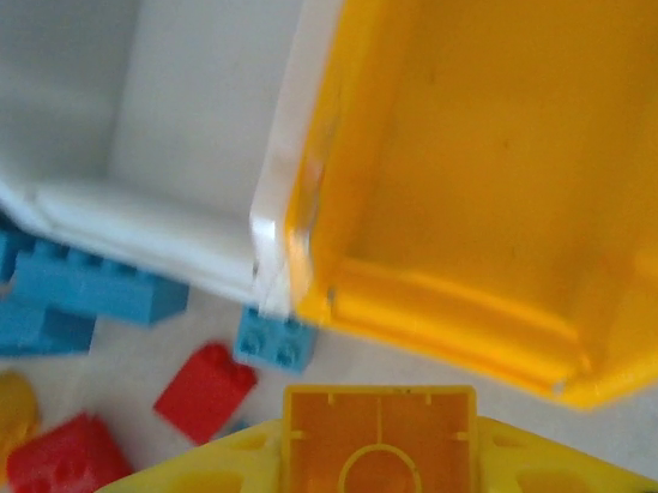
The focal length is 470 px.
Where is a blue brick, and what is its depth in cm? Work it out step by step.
Position in the image: (276, 343)
Endpoints: (239, 332), (312, 352)
Apparent span = sqrt((312 - 239)^2 + (352 - 332)^2) = 76 px
True span ≈ 3.2 cm
Depth = focal length * true span / apparent span = 470 * 3.2 / 76 = 19.8 cm
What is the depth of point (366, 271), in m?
0.202
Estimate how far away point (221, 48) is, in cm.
20.4
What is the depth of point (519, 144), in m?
0.195
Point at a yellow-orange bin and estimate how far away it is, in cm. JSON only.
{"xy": [524, 208], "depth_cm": 19.9}
